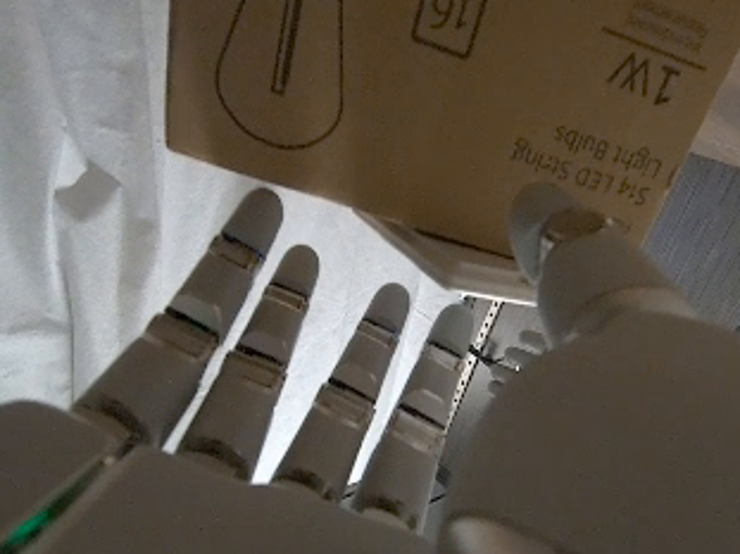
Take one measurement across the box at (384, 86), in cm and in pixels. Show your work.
Real size ~ 15.3 cm
Edge pixels: (170, 86), (717, 86)
Size in pixels = 717 - 170 = 547 px
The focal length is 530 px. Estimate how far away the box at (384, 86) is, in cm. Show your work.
Depth = focal length * real size / size in pixels = 530 * 15.3 / 547 = 14.8 cm
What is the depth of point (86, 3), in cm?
52.5
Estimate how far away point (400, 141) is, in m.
0.152
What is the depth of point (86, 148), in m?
0.578
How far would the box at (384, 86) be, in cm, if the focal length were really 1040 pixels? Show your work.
Depth = focal length * real size / size in pixels = 1040 * 15.3 / 547 = 29.1 cm
